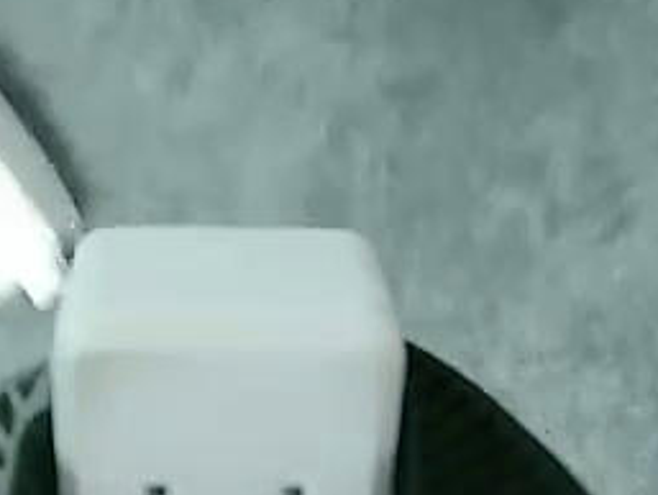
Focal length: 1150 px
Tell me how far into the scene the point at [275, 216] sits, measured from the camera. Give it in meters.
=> The camera is 0.254 m from the point at [275, 216].
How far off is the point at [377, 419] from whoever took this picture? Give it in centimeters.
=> About 10.9 cm from the camera.
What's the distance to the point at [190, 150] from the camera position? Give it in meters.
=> About 0.255 m from the camera.
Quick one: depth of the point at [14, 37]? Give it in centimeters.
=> Its depth is about 25.7 cm.
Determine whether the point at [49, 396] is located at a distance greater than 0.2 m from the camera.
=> Nope
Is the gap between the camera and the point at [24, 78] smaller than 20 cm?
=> Nope
